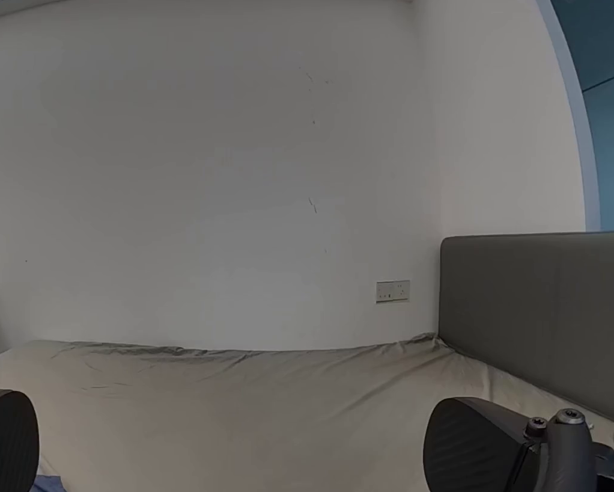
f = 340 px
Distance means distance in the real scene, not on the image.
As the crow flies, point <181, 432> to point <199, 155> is 111.0 centimetres.
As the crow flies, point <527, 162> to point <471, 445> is 133.2 centimetres.
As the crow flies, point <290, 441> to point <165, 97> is 144.6 centimetres.
